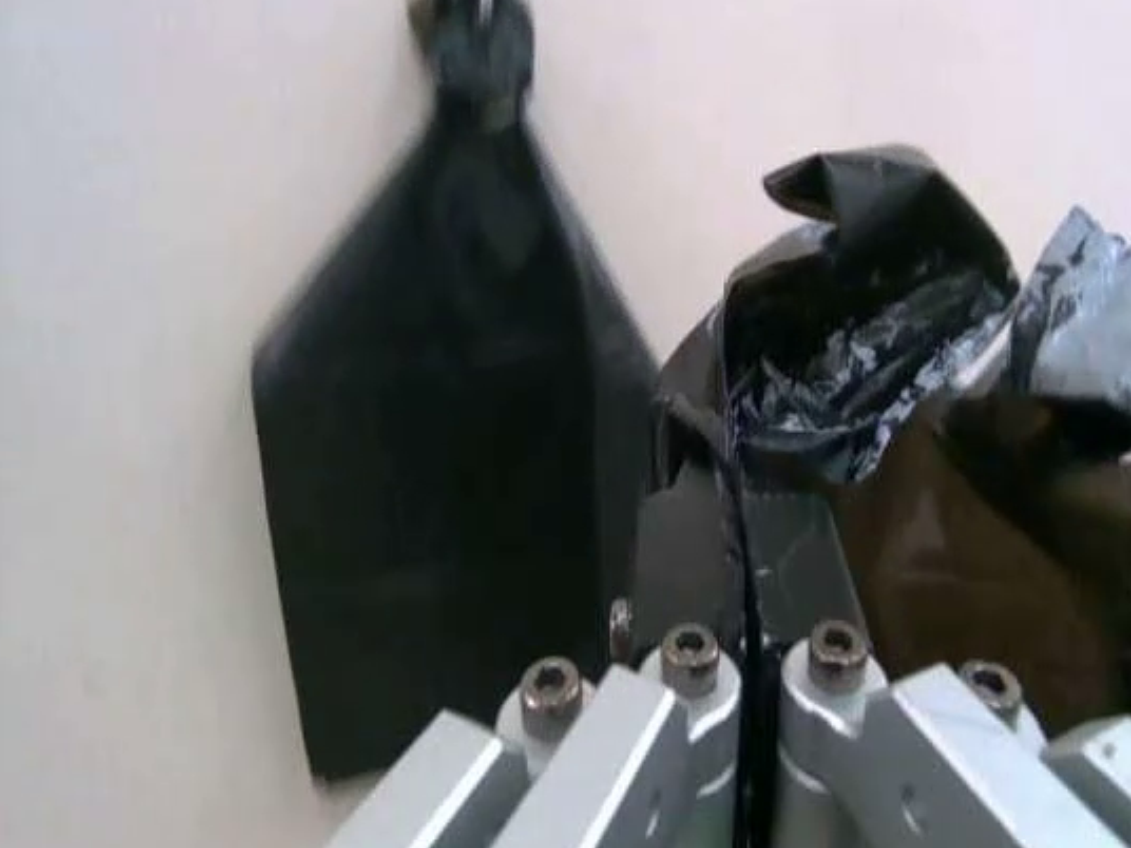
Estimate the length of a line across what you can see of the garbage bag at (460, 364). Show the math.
Physical size ≈ 25.0 cm
Opposite edges: (254, 396), (640, 338)
Size in the image = √((640 - 254)² + (396 - 338)²) = 390 px
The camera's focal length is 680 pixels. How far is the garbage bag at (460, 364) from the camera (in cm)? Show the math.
Distance from the camera = focal length × physical size / size in the image = 680 × 25.0 / 390 = 43.6 cm
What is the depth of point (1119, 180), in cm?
79.2
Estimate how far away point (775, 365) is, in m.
0.139
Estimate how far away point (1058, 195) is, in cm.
74.1
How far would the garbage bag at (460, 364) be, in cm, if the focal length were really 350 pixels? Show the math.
Distance from the camera = focal length × physical size / size in the image = 350 × 25.0 / 390 = 22.4 cm
